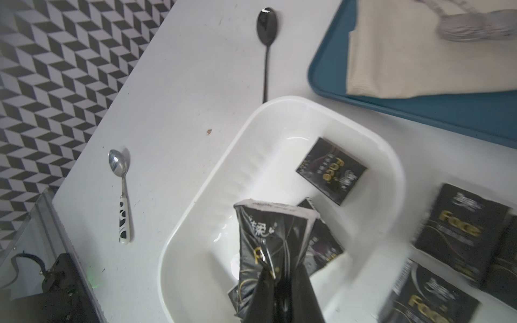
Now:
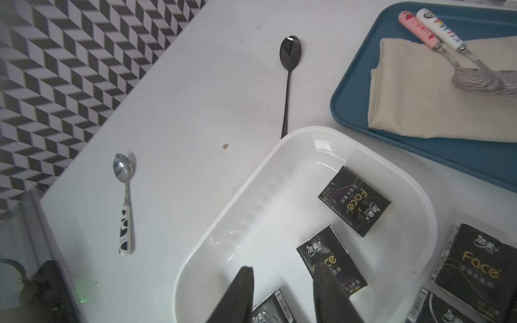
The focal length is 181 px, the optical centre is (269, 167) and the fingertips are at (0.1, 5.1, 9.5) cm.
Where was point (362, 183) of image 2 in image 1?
[338, 152]
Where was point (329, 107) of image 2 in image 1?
[307, 78]
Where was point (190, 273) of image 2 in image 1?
[175, 253]
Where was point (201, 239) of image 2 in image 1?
[181, 219]
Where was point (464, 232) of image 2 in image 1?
[444, 191]
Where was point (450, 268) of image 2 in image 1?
[430, 230]
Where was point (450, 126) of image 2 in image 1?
[433, 81]
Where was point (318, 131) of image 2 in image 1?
[290, 102]
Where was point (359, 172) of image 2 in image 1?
[336, 141]
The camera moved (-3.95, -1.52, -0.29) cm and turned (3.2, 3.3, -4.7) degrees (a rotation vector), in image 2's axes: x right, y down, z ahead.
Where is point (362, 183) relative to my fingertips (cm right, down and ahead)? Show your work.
In image 1: (338, 152)
Lens distortion: small
Without the rotation = (338, 152) rotated by (-3.2, -3.3, 4.7) degrees = (327, 167)
Shift in x = 327 - 362 = -35 px
Pixels from centre = 327 - 269 = 58 px
Depth = (focal length * move right - pixels from centre * move ahead) / shift = (181 * (-3.95) - 58 * (-0.29)) / (-35) = (-714.95 - (-16.82)) / (-35) = -698.13 / (-35) = 19.9 cm
Right of the camera: about 10.2 cm
Down from the camera: about 1.6 cm
Offset = (right, down, depth) - fingertips = (10.2, 1.6, 19.9) - (0.1, 5.1, 9.5) = (10.1, -3.5, 10.4) cm
Between the fingers? no
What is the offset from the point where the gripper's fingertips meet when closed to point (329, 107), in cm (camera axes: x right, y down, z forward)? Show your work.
In image 1: (307, 78)
Lens distortion: small
Without the rotation = (307, 78) rotated by (-3.2, -3.3, 4.7) degrees = (302, 94)
Shift in x = 302 - 329 = -27 px
Pixels from centre = 302 - 269 = 33 px
Depth = (focal length * move right - pixels from centre * move ahead) / shift = (181 * (-3.95) - 33 * (-0.29)) / (-27) = (-714.95 - (-9.57)) / (-27) = -705.38 / (-27) = 26.1 cm
Right of the camera: about 8.7 cm
Down from the camera: about -8.2 cm
Offset = (right, down, depth) - fingertips = (8.7, -8.2, 26.1) - (0.1, 5.1, 9.5) = (8.6, -13.3, 16.6) cm
Between the fingers? no
